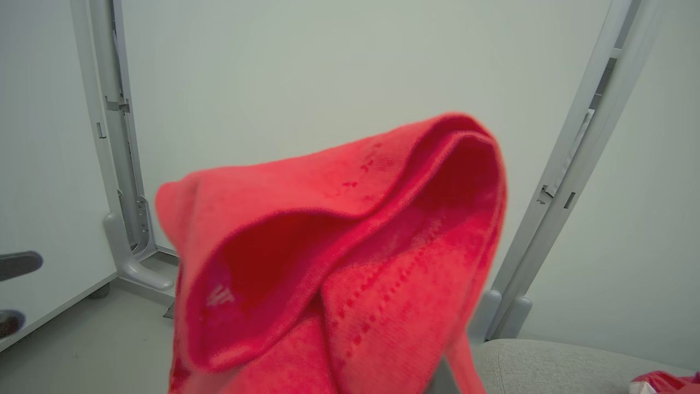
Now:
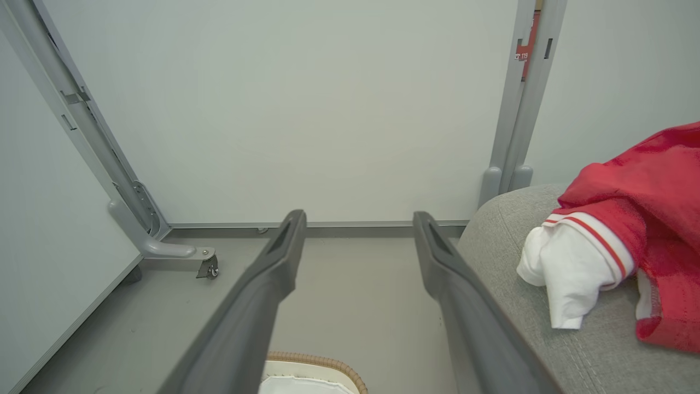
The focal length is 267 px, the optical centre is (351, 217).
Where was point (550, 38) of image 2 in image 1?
[573, 192]
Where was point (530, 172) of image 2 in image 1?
[529, 305]
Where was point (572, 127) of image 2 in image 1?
[578, 275]
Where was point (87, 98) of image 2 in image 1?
[127, 110]
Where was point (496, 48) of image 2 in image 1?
[520, 187]
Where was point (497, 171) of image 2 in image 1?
[498, 295]
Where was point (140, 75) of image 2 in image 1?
[185, 109]
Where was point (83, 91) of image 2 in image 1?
[127, 103]
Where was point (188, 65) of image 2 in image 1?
[233, 115]
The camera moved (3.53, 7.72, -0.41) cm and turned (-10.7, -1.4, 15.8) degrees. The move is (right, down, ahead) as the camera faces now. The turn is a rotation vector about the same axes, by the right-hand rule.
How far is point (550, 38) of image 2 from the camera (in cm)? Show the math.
In image 1: (573, 192)
Lens distortion: too large to triangulate
Depth ≈ 49.2 cm
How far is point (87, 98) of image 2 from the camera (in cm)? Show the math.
In image 1: (127, 110)
Lens distortion: too large to triangulate
Depth ≈ 65.9 cm
